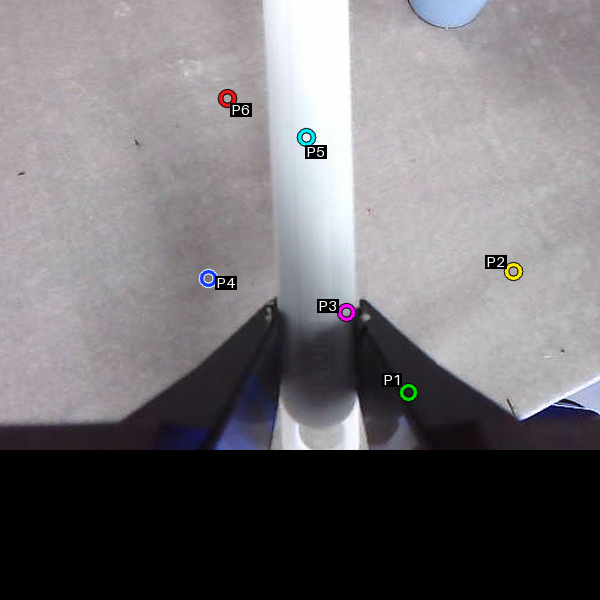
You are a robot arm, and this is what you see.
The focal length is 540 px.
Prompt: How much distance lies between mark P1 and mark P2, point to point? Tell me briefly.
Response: About 270 mm.

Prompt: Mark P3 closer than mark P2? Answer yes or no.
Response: yes

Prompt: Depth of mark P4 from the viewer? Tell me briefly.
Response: Approximately 323 mm.

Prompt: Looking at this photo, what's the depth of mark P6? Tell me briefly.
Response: 366 mm or so.

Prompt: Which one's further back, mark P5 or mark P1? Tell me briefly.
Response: Mark P5, by depth.

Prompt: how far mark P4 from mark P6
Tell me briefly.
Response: ~126 mm

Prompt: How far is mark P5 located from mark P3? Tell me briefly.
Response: About 39 mm apart.

